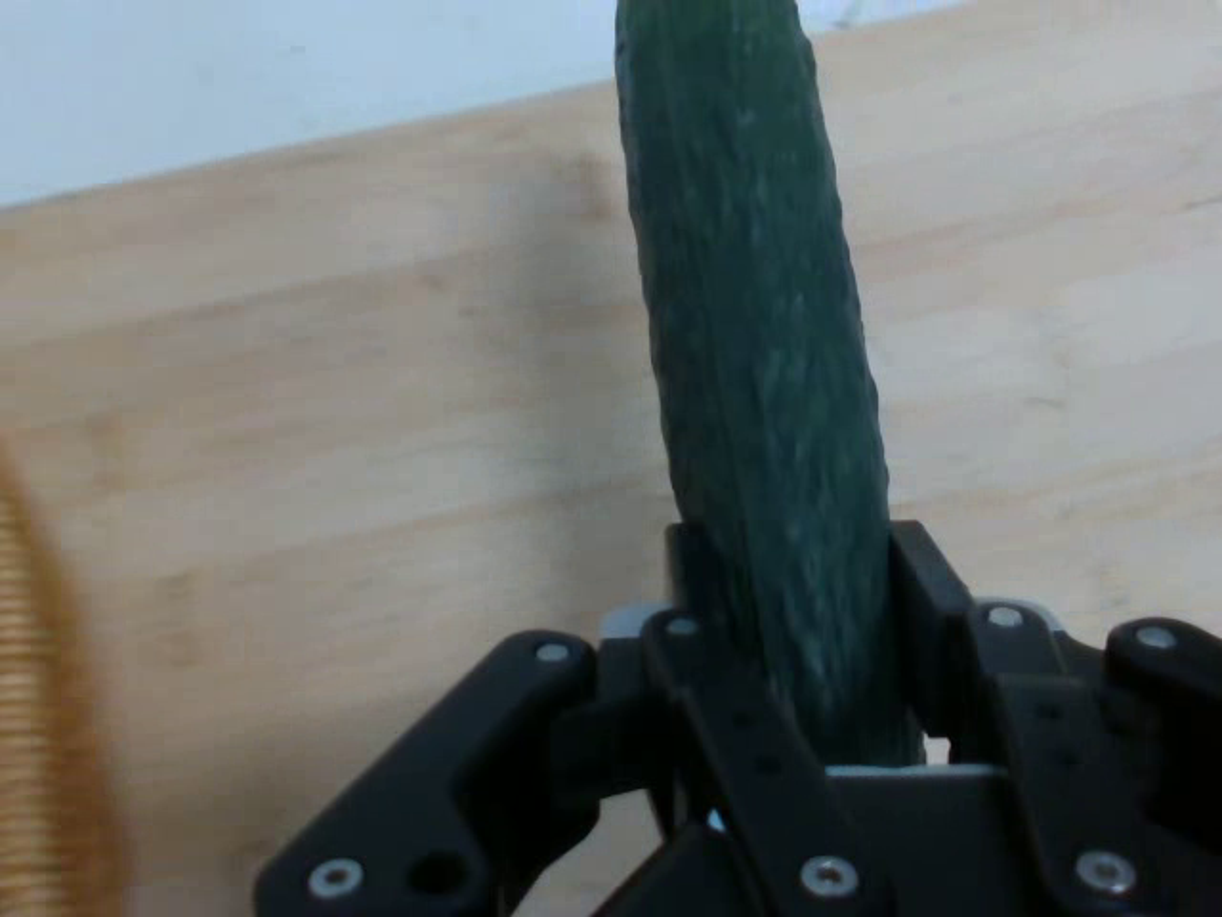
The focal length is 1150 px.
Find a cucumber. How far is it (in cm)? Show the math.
Location: (766, 381)
Endpoints: (660, 396), (870, 368)
Size in the image = √((870 - 660)² + (396 - 368)²) = 212 px
Real size ≈ 3.3 cm
Distance = focal length · real size / size in the image = 1150 · 3.3 / 212 = 17.9 cm
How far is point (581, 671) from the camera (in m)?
0.142
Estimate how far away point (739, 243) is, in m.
0.177
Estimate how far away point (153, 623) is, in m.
0.280
